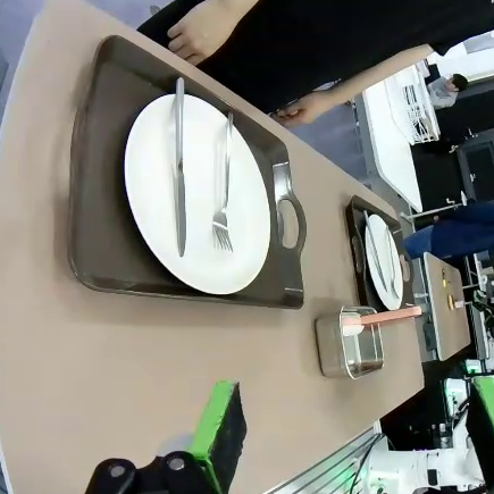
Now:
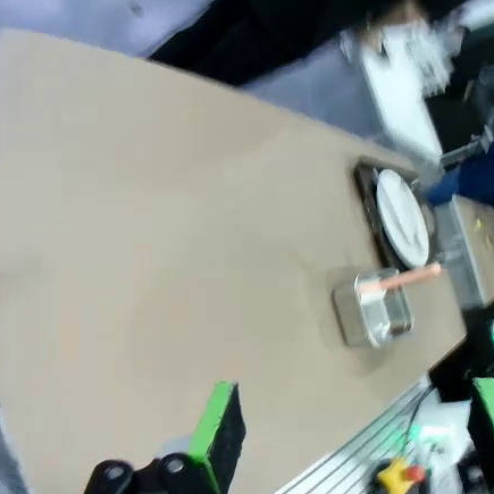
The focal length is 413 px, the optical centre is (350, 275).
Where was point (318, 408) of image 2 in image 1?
[289, 430]
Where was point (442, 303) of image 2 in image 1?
[407, 351]
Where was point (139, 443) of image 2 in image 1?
[118, 433]
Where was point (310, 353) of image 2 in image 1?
[288, 375]
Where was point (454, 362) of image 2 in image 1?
[406, 414]
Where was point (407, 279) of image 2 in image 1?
[383, 319]
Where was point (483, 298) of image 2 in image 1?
[440, 355]
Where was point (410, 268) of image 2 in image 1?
[387, 309]
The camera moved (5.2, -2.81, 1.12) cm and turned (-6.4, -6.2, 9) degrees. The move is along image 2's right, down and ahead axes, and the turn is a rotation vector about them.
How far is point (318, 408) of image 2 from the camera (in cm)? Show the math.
Match in image 1: (289, 430)
Lens distortion: too large to triangulate
Estimated depth: about 57.9 cm
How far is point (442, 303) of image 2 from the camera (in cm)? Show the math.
Match in image 1: (407, 351)
Lens distortion: small
Without the rotation = (407, 351) rotated by (6.4, 6.2, -9) degrees = (460, 292)
Parallax in x = 460 - 442 = 18 px
Pixels from centre = 460 - 350 = 110 px
Depth = (focal length * move right - pixels from centre * move ahead) / parallax = (413 * 5.2 - 110 * 1.12) / 18 = (2147.6 - 123.2) / 18 = 2024.4 / 18 = 112.5 cm
